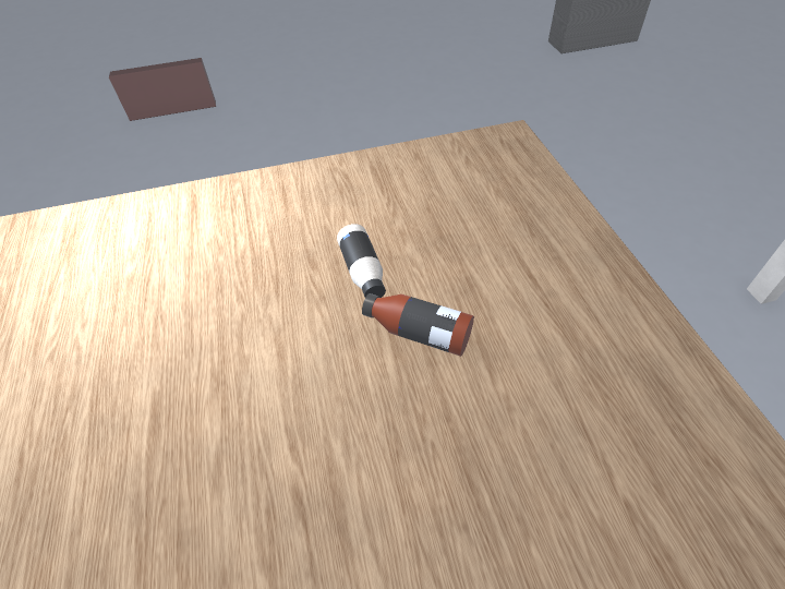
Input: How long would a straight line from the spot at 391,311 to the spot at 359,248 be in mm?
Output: 125
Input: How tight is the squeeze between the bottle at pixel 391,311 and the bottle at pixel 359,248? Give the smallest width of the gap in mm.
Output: 6
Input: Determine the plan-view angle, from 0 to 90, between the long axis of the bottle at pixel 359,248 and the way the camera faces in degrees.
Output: 16
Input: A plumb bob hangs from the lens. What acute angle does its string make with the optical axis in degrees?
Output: 40
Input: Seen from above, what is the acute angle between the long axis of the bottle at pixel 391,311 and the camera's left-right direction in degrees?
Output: 23
